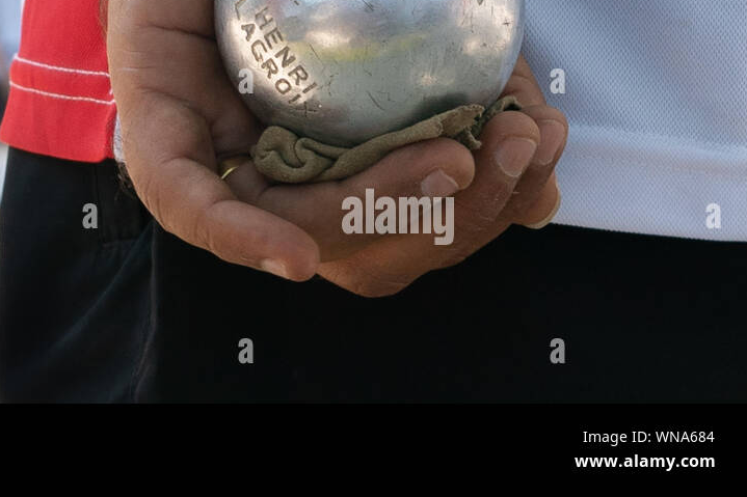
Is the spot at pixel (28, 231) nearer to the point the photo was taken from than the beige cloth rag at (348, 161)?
no
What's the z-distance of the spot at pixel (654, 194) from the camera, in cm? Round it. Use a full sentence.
The spot at pixel (654, 194) appears at a camera distance of 61cm.
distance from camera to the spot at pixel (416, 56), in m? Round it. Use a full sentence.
From the viewpoint of this photo, the spot at pixel (416, 56) is 0.56m away.
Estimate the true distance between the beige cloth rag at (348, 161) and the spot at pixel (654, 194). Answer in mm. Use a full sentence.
As the crow flies, the beige cloth rag at (348, 161) to the spot at pixel (654, 194) is 100mm.
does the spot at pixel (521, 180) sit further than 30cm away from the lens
yes
